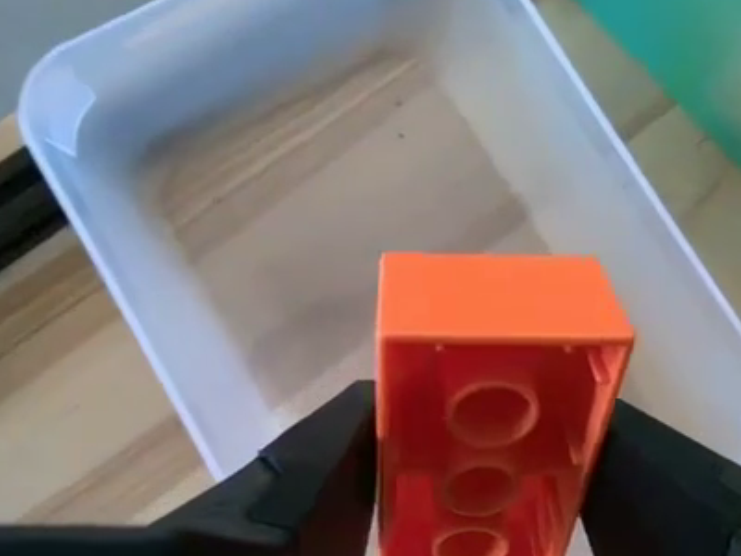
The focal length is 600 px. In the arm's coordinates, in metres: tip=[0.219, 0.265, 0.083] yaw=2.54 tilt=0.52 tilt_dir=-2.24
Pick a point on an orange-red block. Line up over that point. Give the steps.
Orange-red block: at (502, 327)
Going straight down, the gripper lands at: (481, 412)
Error right in the picture ≈ -0.002 m
Error up in the picture ≈ 0.011 m
Picture right, in the arm's axes = (cos(yaw), sin(yaw)) = (cos(2.54), sin(2.54)) = (-0.824, 0.566)
Picture up, in the arm's axes = (-sin(yaw), cos(yaw)) = (-0.566, -0.824)
Move = error right * picture right + error up * picture up = -0.002 * (-0.824, 0.566) + 0.011 * (-0.566, -0.824) = (-0.005, -0.010) m
Goal = tip + move = (0.219, 0.265) + (-0.005, -0.010) = (0.214, 0.255) m
Length of the move = sqrt((-0.005)^2 + (-0.010)^2) = 0.011 m
Lined up before moving (within 0.02 m)? 0.011 < 0.02, so yes
